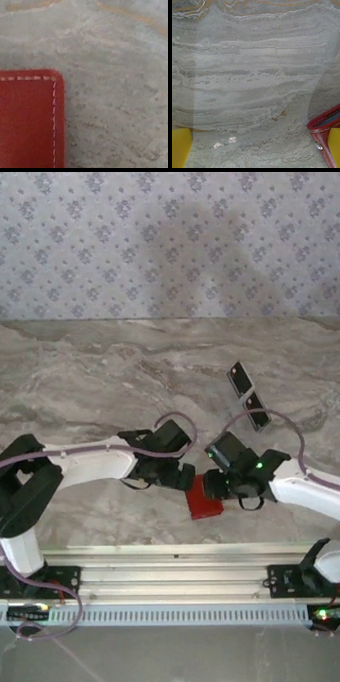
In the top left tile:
The spot at (110,162) sits 128 millimetres from the camera.
The spot at (70,106) is at a depth of 129 millimetres.
Along the camera's viewing axis, the spot at (74,59) is 129 millimetres out.
